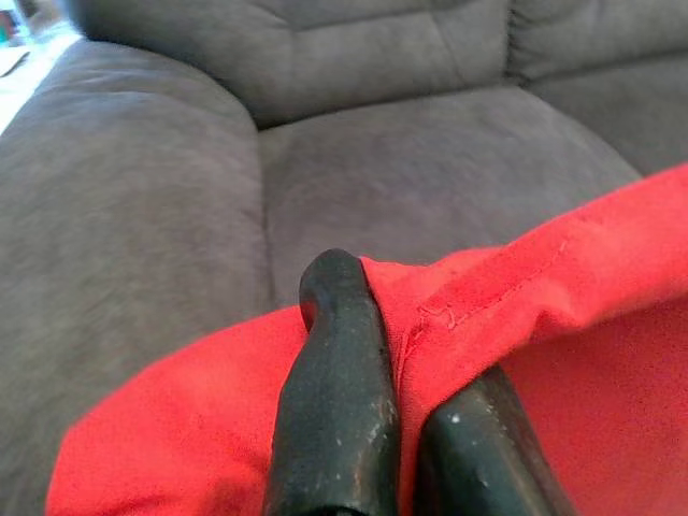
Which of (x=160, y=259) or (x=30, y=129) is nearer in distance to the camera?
(x=160, y=259)

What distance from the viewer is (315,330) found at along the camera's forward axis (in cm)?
6.6

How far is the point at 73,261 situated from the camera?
0.298 metres

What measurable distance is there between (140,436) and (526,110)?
683 millimetres

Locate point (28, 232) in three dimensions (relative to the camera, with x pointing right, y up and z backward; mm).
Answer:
(-227, 18, -309)

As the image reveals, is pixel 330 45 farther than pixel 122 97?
Yes

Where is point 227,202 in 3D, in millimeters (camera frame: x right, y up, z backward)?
(-116, 54, -422)

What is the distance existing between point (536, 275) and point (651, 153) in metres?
0.628

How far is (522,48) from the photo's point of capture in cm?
72.9

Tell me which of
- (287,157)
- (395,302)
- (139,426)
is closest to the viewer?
(395,302)

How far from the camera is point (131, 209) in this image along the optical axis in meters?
0.347

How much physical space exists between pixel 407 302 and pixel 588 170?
0.547m

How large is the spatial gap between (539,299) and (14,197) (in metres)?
0.397

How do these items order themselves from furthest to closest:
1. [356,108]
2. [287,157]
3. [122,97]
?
[356,108], [287,157], [122,97]

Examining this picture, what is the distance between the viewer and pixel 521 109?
64.7 centimetres

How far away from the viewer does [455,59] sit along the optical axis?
0.689m

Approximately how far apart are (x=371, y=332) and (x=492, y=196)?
1.518ft

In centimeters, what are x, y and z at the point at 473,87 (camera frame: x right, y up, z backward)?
(20.5, 27.9, -71.4)

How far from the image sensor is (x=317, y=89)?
0.656m

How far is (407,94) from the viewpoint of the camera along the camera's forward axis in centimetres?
68.7

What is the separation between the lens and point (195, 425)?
88 millimetres

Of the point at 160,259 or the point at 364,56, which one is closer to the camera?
the point at 160,259

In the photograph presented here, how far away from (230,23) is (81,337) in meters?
0.488
